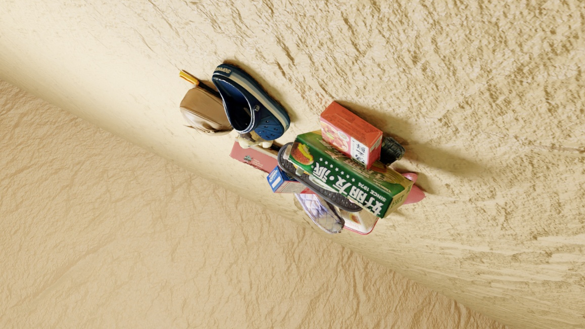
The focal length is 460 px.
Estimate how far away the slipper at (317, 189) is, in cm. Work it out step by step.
Opposite edges: (282, 146), (353, 212)
True size parallel to the image plane: about 25.8 cm
Size in pixels = sqrt((353 - 282)^2 + (212 - 146)^2) = 97 px
Depth = focal length * true size / size in pixels = 460 * 25.8 / 97 = 122.4 cm
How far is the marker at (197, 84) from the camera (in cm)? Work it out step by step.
Opposite edges: (179, 72), (221, 97)
True size parallel to the image plane: about 11.7 cm
Size in pixels = sqrt((221 - 179)^2 + (97 - 72)^2) = 49 px
Depth = focal length * true size / size in pixels = 460 * 11.7 / 49 = 109.8 cm
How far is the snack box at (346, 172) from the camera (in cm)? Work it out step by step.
Opposite edges: (292, 142), (404, 202)
True size parallel to the image plane: about 26.0 cm
Size in pixels = sqrt((404 - 292)^2 + (202 - 142)^2) = 127 px
Depth = focal length * true size / size in pixels = 460 * 26.0 / 127 = 94.2 cm
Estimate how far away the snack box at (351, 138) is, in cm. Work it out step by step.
Opposite edges: (320, 114), (380, 154)
True size parallel to the image plane: about 13.7 cm
Size in pixels = sqrt((380 - 320)^2 + (154 - 114)^2) = 72 px
Depth = focal length * true size / size in pixels = 460 * 13.7 / 72 = 87.5 cm
